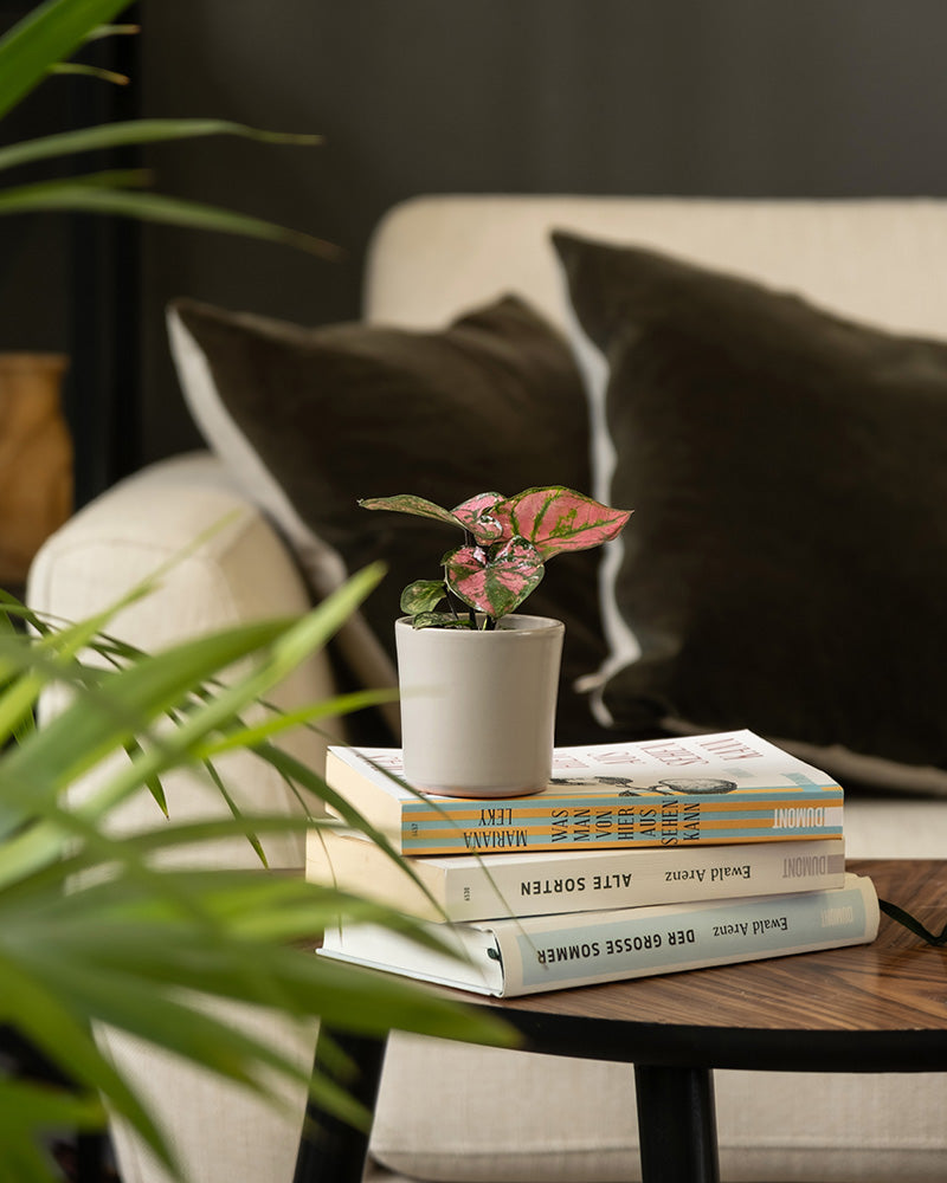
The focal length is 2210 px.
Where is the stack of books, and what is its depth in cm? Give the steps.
Pixel: (600, 864)
Opposite edges: (311, 878), (842, 854)
Size in the image = √((842 − 311)² + (878 − 854)²) = 532 px
Real size ≈ 23.2 cm
Distance = focal length × real size ÷ size in the image = 2210 × 23.2 ÷ 532 = 96.4 cm
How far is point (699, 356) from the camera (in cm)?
158.4
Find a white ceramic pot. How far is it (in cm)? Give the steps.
Pixel: (478, 705)
Opposite edges: (462, 795), (502, 618)
Size in the image = √((502 − 462)² + (795 − 618)²) = 181 px
Real size ≈ 8.0 cm
Distance = focal length × real size ÷ size in the image = 2210 × 8.0 ÷ 181 = 97.7 cm
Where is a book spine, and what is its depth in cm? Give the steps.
Pixel: (619, 823)
Opposite edges: (399, 834), (839, 816)
Size in the image = √((839 − 399)² + (834 − 816)²) = 440 px
Real size ≈ 19.3 cm
Distance = focal length × real size ÷ size in the image = 2210 × 19.3 ÷ 440 = 96.9 cm
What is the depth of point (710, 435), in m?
1.540
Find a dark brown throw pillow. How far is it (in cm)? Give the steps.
Pixel: (400, 443)
Opposite edges: (169, 322), (596, 553)
Size in the image = √((596 − 169)² + (553 − 322)²) = 485 px
Real size ≈ 34.1 cm
Distance = focal length × real size ÷ size in the image = 2210 × 34.1 ÷ 485 = 155.4 cm
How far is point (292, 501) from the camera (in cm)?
151.6
